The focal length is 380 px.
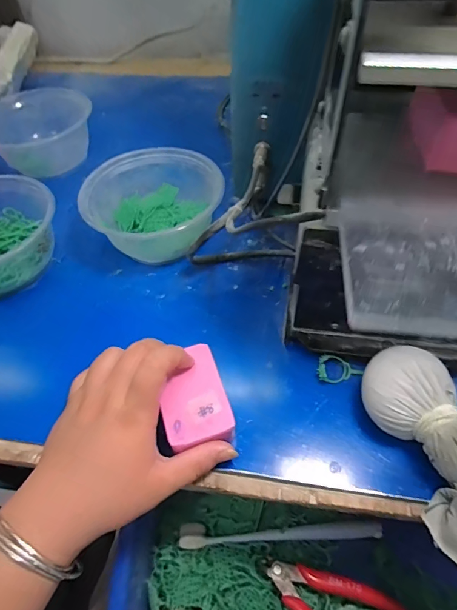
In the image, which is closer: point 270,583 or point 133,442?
point 133,442

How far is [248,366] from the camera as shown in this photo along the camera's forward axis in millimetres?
312

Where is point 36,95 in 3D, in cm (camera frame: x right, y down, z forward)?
(-25.3, -27.6, 50.3)

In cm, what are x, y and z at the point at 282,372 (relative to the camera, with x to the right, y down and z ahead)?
(4.3, 5.4, 30.9)

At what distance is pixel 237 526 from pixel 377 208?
12.17 inches

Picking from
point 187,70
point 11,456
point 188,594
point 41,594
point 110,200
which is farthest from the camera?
point 187,70

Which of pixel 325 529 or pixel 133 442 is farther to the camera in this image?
pixel 325 529

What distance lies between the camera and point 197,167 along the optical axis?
1.314 feet

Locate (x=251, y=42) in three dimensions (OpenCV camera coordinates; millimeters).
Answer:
(18, -206, 300)

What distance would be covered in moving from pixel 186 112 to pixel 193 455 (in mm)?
515

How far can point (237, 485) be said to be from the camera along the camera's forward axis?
0.261 meters

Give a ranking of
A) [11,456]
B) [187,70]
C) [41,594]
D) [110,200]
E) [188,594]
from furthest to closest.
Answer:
[187,70] > [110,200] > [188,594] > [11,456] > [41,594]

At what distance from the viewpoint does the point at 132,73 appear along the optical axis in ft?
2.153

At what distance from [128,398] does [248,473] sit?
97mm

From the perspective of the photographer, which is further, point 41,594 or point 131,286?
point 131,286

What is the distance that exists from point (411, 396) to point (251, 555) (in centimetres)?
21.4

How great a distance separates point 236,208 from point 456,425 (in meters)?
0.224

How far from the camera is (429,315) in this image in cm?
13.9

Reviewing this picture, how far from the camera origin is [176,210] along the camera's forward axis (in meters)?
0.403

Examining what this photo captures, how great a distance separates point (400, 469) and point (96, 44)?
0.879 metres

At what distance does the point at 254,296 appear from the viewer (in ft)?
1.182

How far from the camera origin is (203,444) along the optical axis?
25.3 centimetres

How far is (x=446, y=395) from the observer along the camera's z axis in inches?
9.63
